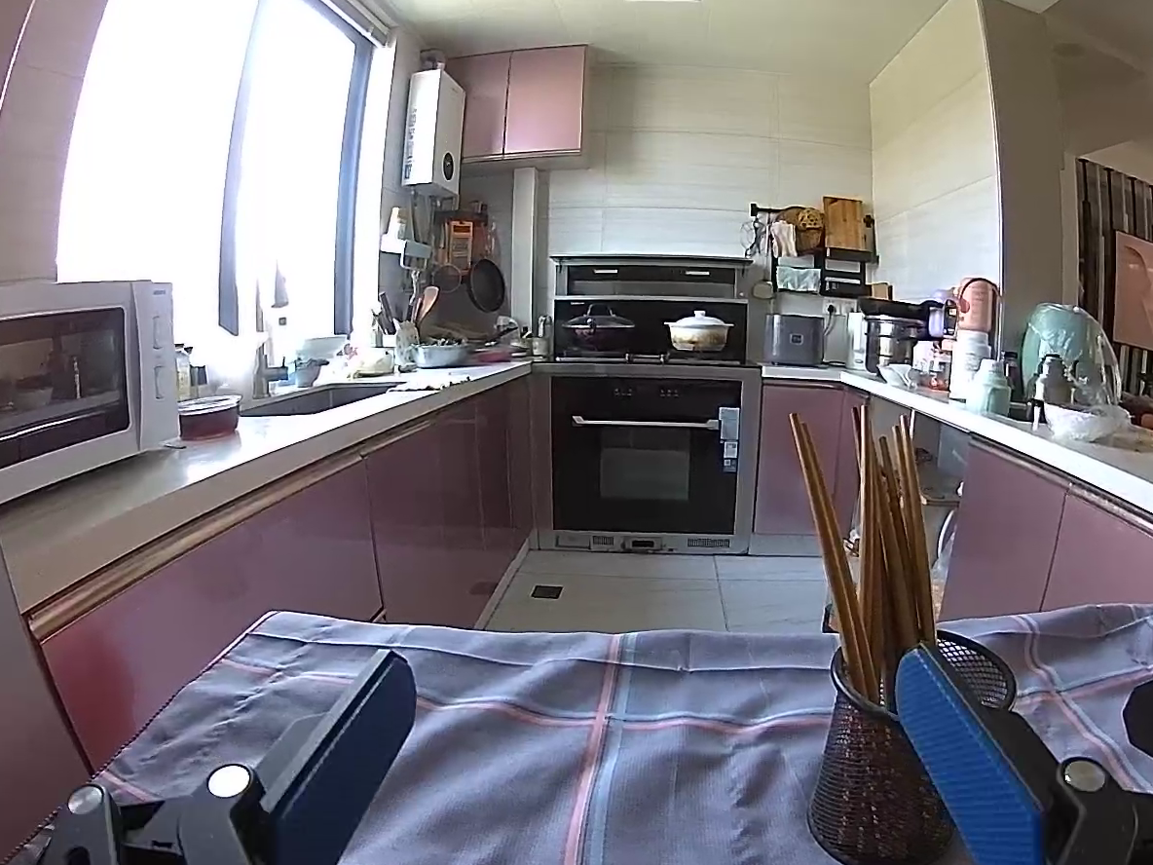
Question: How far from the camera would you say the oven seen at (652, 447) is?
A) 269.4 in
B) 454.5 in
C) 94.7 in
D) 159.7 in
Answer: C

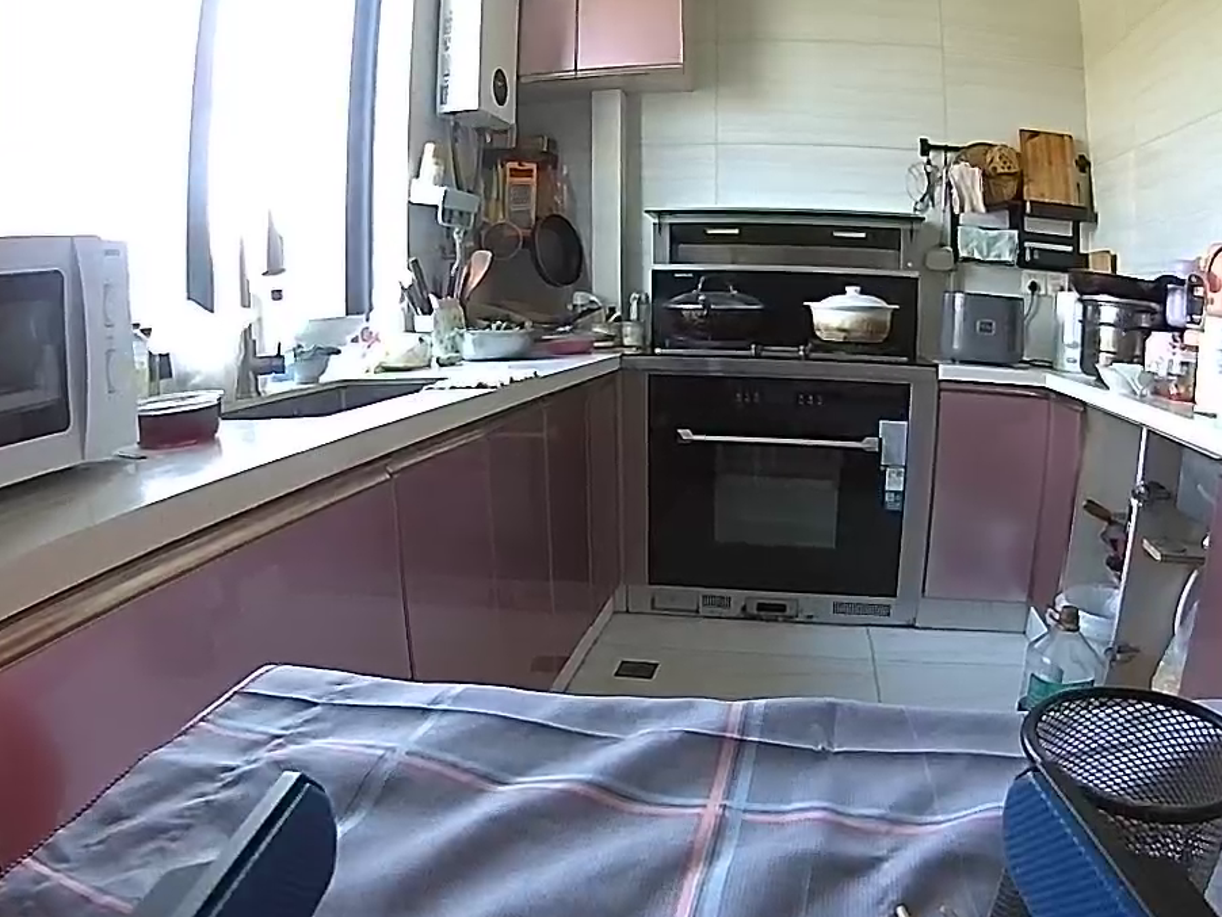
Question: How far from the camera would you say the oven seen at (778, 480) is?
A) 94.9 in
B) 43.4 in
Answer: A

